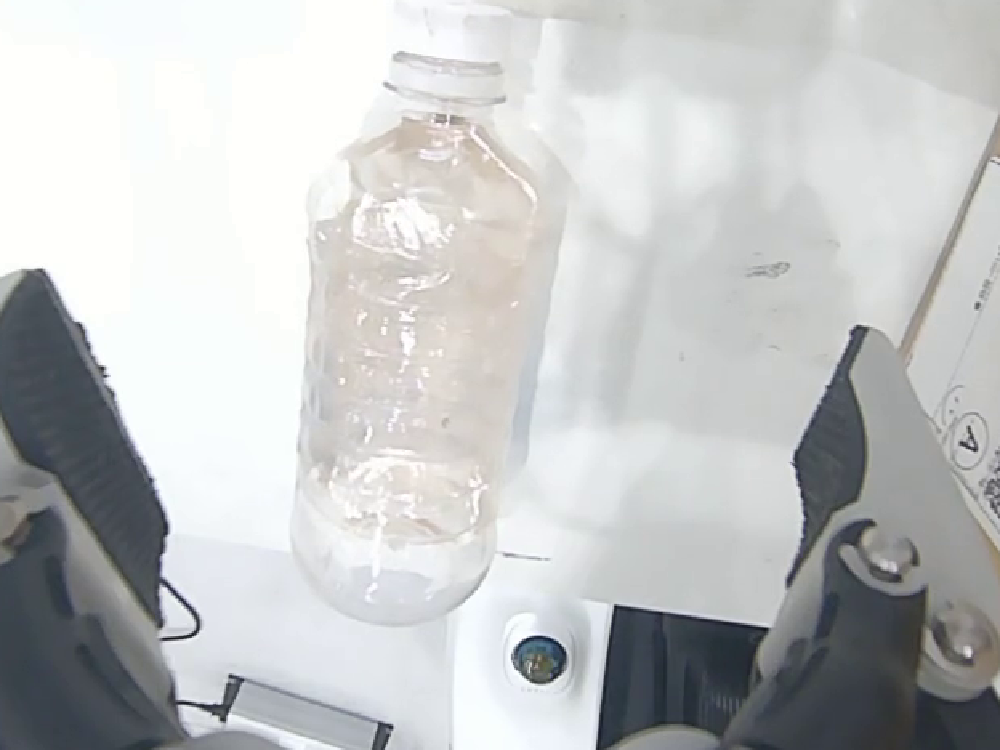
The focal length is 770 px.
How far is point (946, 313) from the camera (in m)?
0.220
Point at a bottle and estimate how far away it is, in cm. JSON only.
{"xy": [428, 215], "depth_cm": 18.7}
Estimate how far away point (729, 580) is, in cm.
28.9
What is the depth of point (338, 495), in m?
0.220
